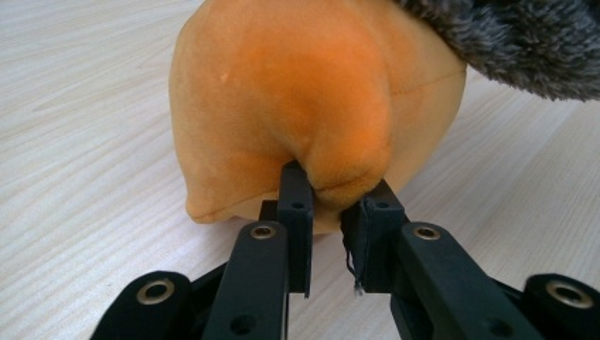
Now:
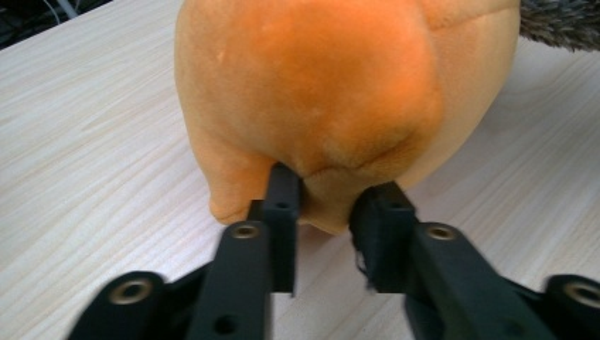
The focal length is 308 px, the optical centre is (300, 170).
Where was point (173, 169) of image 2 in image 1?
[133, 159]
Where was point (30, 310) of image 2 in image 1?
out of view
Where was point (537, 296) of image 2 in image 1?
on the gripper
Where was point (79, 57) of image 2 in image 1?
[32, 32]
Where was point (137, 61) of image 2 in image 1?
[99, 46]
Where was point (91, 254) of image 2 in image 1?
[40, 238]
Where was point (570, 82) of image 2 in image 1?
[492, 112]
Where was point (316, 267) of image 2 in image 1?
hidden
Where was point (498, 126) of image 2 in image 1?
hidden
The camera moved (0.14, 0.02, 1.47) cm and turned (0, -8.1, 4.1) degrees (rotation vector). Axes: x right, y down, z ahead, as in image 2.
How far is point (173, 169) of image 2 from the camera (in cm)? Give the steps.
Same point in image 1: (133, 159)
Lens distortion: small
Without the rotation = (133, 159) rotated by (0, 8.1, -4.1) degrees = (185, 169)
Parallax in x = 185 - 173 = 12 px
Pixels from centre = 185 - 300 = -115 px
Depth = (focal length · move right - pixels from centre · move ahead) / parallax = (308 · 0.14 - (-115) · 1.47) / 12 = (43.12 - (-169.05)) / 12 = 212.17 / 12 = 17.7 cm
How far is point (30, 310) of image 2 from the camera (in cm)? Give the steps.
Same point in image 1: out of view, so can't triangulate
Depth by eye ≈ 14.3 cm
